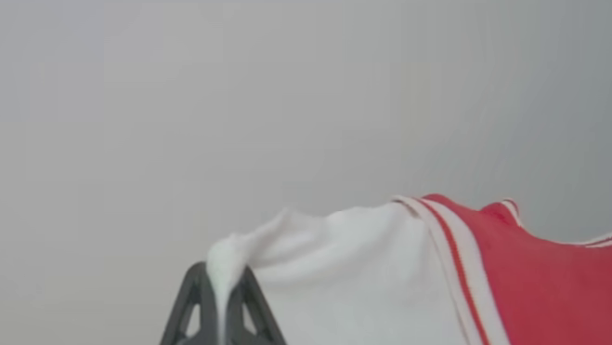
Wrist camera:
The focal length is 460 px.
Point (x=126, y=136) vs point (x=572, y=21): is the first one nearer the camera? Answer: Yes.
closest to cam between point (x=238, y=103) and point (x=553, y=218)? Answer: Point (x=238, y=103).
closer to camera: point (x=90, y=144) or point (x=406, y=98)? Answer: Point (x=90, y=144).
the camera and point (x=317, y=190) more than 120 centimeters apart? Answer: No.
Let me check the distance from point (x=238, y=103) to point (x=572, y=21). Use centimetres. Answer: Approximately 33.4 centimeters.
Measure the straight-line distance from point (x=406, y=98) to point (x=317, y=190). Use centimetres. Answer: Approximately 12.4 centimeters.
